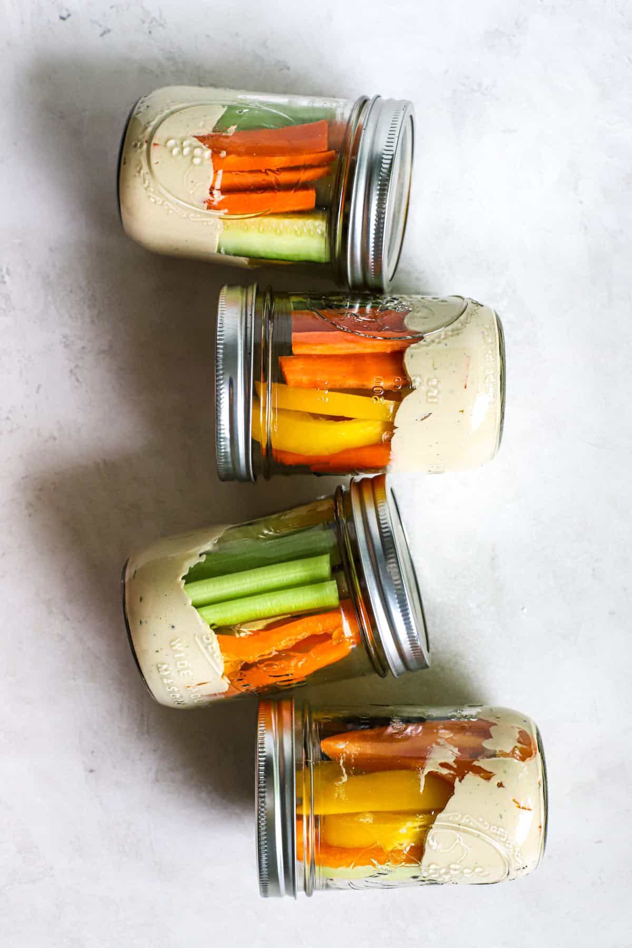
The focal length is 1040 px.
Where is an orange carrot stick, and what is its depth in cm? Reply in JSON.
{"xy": [410, 743], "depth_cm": 48.4}
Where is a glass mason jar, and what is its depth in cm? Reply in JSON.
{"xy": [277, 602], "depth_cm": 46.4}
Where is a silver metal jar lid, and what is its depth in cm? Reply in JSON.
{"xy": [234, 382], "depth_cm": 47.1}
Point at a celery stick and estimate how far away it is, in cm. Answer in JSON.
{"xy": [264, 552], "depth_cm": 47.5}
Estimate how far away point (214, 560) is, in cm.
47.7
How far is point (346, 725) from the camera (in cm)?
49.3
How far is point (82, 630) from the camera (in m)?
0.55
